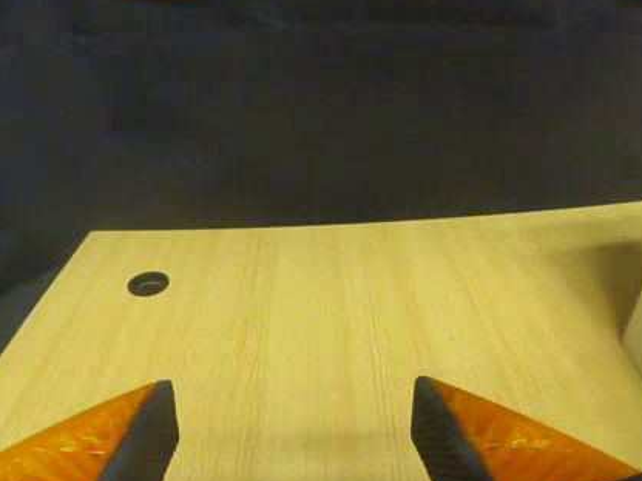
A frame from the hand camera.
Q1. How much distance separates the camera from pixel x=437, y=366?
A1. approximately 46.2 cm

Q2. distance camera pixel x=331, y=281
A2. approximately 57.6 cm

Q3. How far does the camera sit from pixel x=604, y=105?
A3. approximately 52.5 cm

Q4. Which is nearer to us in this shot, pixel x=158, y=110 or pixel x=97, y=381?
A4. pixel x=97, y=381

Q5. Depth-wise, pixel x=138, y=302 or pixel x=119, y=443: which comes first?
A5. pixel x=119, y=443

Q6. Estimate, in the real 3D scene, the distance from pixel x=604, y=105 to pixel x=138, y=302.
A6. approximately 62.9 cm

